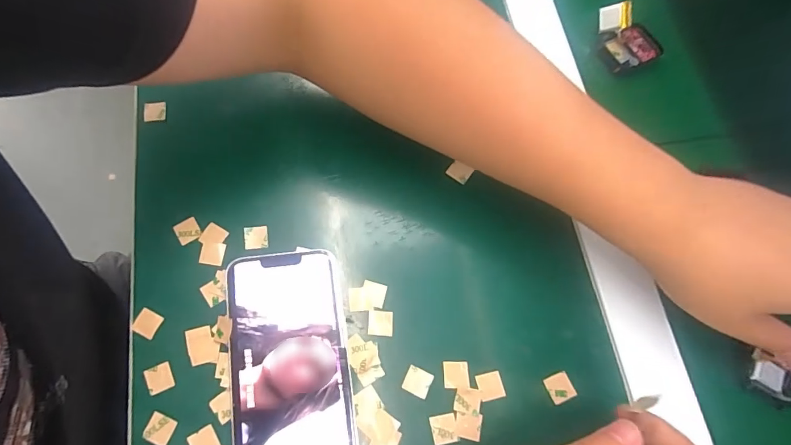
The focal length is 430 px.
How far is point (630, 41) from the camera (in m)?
0.323
